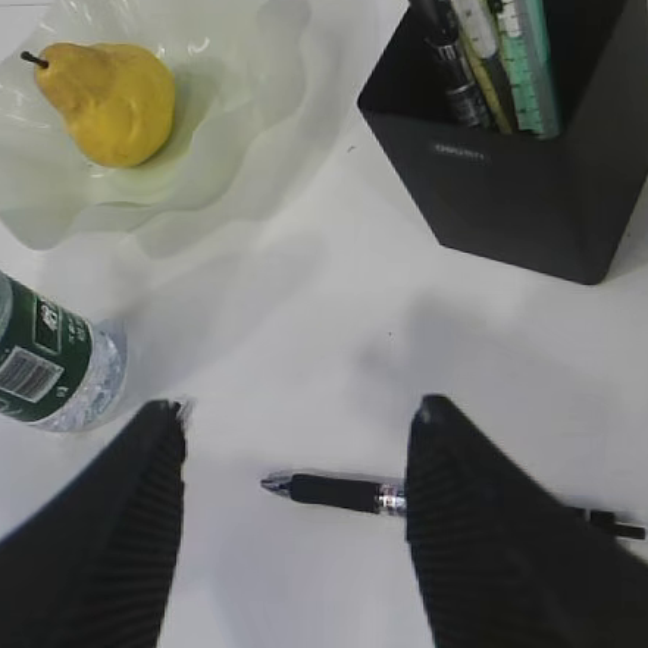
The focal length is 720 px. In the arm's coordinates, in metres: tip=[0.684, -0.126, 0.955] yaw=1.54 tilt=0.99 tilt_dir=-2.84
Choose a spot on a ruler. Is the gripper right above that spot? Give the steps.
Ruler: at (525, 52)
Going straight down, the gripper lands at: (497, 540)
Error right in the image ≈ 0.046 m
Error up in the image ≈ 0.153 m
Image right, in the arm's axes = (cos(yaw), sin(yaw)) = (cos(1.54), sin(1.54)) = (0.031, 1.000)
Image up, in the arm's axes = (-sin(yaw), cos(yaw)) = (-1.000, 0.031)
Move = error right × image right + error up × image up = 0.046 × (0.031, 1.000) + 0.153 × (-1.000, 0.031) = (-0.152, 0.051) m
New position = tip + move = (0.684, -0.126) + (-0.152, 0.051) = (0.532, -0.075) m
Length of the move = √((-0.152)² + 0.051²) = 0.160 m
Lined up (within 0.02 m)? 0.160 ≥ 0.02, so no
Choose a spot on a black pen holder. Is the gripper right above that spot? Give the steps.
Black pen holder: at (525, 200)
Going straight down, the gripper lands at: (497, 540)
Error right in the image ≈ 0.036 m
Error up in the image ≈ 0.101 m
Image right, in the arm's axes = (cos(yaw), sin(yaw)) = (cos(1.54), sin(1.54)) = (0.031, 1.000)
Image up, in the arm's axes = (-sin(yaw), cos(yaw)) = (-1.000, 0.031)
Move = error right × image right + error up × image up = 0.036 × (0.031, 1.000) + 0.101 × (-1.000, 0.031) = (-0.100, 0.039) m
New position = tip + move = (0.684, -0.126) + (-0.100, 0.039) = (0.584, -0.087) m
Length of the move = √((-0.100)² + 0.039²) = 0.107 m
Lined up (within 0.02 m)? 0.107 ≥ 0.02, so no
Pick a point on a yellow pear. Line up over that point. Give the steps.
Yellow pear: at (110, 90)
Going straight down, the gripper lands at: (497, 540)
Error right in the image ≈ -0.173 m
Error up in the image ≈ 0.249 m
Image right, in the arm's axes = (cos(yaw), sin(yaw)) = (cos(1.54), sin(1.54)) = (0.031, 1.000)
Image up, in the arm's axes = (-sin(yaw), cos(yaw)) = (-1.000, 0.031)
Move = error right × image right + error up × image up = -0.173 × (0.031, 1.000) + 0.249 × (-1.000, 0.031) = (-0.254, -0.165) m
New position = tip + move = (0.684, -0.126) + (-0.254, -0.165) = (0.430, -0.291) m
Length of the move = √((-0.254)² + (-0.165)²) = 0.303 m
Lined up already (within 0.02 m)? 0.303 ≥ 0.02, so no
